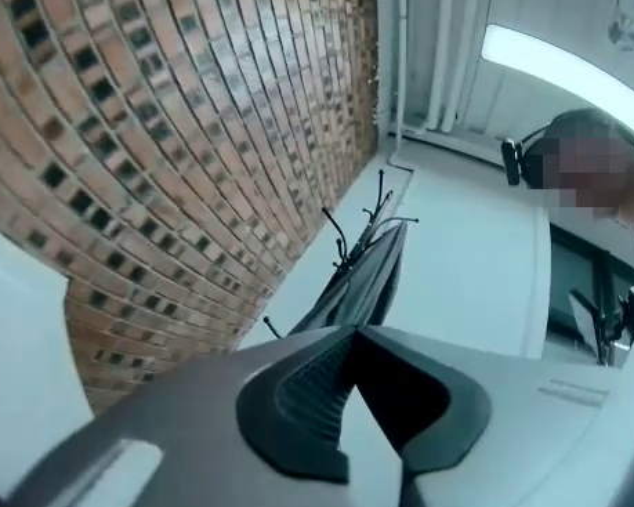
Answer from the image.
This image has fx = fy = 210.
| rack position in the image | (362, 238) |
